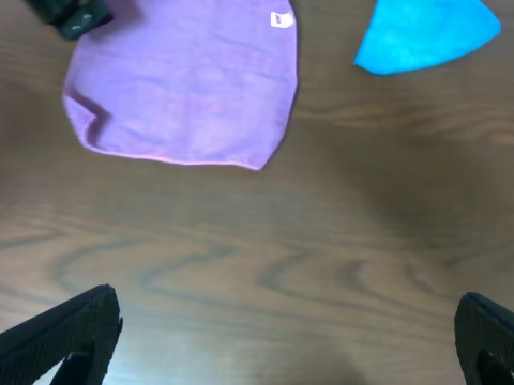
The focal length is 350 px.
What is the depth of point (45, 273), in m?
0.38
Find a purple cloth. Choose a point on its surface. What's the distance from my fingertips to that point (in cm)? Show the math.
Where the fingertips would meet: at (284, 318), depth: about 9.5 cm
Purple cloth: at (182, 83), depth: about 46.4 cm
Forward = object depth - fingertip depth = 46.4 - 9.5 = 36.9 cm
Right of the fingertips: about -13.7 cm
Down from the fingertips: about -17.8 cm
Straight-line distance = sqrt(forward^2 + right^2 + down^2) = sqrt(36.9^2 + (-13.7)^2 + (-17.8)^2) = 43.2 cm
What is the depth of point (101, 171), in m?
0.42
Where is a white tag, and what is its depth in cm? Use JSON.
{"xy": [282, 19], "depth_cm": 51.1}
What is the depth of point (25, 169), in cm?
41.6
